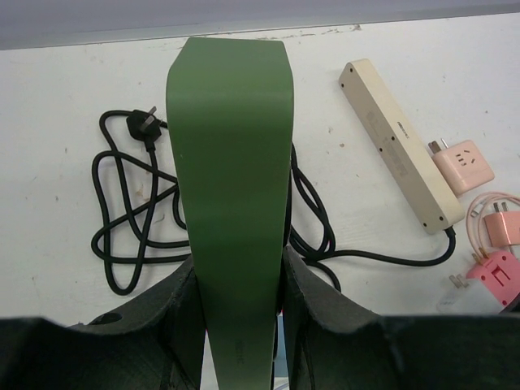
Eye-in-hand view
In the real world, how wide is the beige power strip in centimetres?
Best guess: 5.0 centimeters.
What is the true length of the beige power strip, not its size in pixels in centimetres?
My estimate is 24.4 centimeters.
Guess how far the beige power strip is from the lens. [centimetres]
It's roughly 37.8 centimeters from the lens.
